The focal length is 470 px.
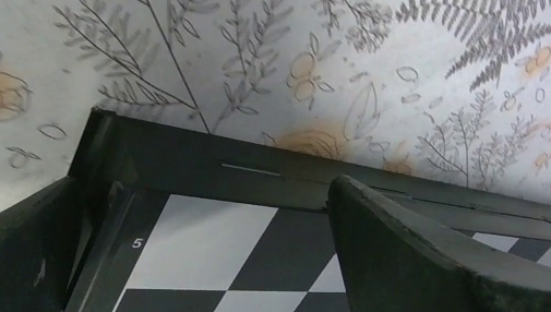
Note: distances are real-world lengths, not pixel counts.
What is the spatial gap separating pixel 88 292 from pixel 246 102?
0.079 metres

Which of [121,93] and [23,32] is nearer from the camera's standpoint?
[23,32]

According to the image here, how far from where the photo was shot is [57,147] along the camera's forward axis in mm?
138

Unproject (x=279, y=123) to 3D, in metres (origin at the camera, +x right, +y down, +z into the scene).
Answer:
(0.001, -0.012, 0.175)

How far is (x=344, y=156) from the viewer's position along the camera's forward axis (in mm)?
203

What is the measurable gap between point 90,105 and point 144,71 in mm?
19

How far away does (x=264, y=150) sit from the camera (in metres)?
0.176

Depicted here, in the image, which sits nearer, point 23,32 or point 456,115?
point 23,32

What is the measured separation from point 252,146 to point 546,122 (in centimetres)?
17.1

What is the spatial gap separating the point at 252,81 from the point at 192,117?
2.3 cm

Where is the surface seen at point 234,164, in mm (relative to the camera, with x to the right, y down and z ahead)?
(-14, 3, 157)

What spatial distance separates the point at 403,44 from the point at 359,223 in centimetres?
8.5

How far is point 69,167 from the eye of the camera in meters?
0.144

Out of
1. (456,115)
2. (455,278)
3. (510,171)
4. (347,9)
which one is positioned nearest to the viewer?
(455,278)

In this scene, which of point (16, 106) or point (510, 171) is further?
point (510, 171)

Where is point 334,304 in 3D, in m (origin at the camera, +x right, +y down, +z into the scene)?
(0.023, 0.061, 0.202)

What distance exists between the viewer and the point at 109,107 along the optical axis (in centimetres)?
13.8

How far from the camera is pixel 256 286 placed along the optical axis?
0.171 metres

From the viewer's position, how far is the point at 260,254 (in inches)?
6.35

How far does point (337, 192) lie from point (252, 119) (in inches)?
1.71

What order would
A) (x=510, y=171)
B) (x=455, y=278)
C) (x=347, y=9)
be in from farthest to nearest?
1. (x=510, y=171)
2. (x=347, y=9)
3. (x=455, y=278)

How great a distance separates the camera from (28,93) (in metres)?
0.124

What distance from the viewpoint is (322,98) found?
0.178 meters
